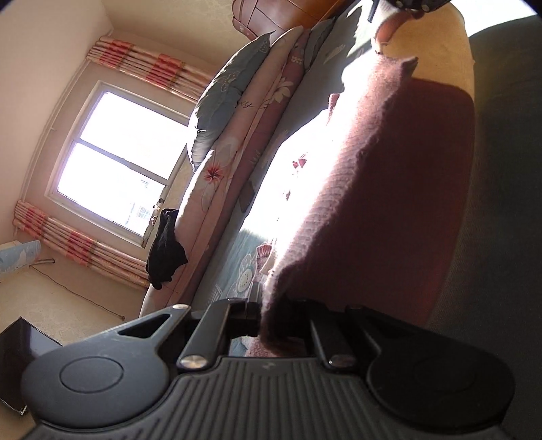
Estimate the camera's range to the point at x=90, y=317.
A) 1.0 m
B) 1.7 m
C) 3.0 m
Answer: B) 1.7 m
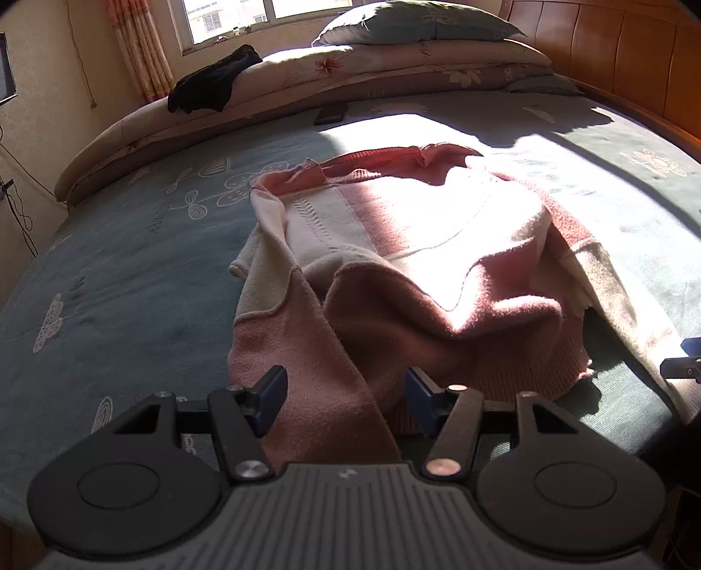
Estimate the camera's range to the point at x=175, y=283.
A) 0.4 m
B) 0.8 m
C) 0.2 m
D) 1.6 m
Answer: A) 0.4 m
